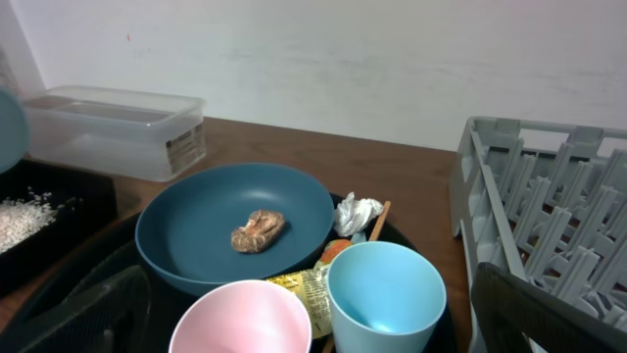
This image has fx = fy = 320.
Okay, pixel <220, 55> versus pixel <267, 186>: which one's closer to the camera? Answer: pixel <267, 186>
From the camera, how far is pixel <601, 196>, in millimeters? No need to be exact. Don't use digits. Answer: three hundred two millimetres
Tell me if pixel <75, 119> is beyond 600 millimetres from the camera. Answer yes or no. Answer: no
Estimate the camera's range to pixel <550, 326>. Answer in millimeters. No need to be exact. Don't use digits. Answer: sixty-six millimetres
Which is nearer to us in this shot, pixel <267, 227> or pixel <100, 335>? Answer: pixel <100, 335>
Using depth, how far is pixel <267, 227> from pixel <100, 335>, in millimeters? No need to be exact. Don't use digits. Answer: two hundred seventy-five millimetres
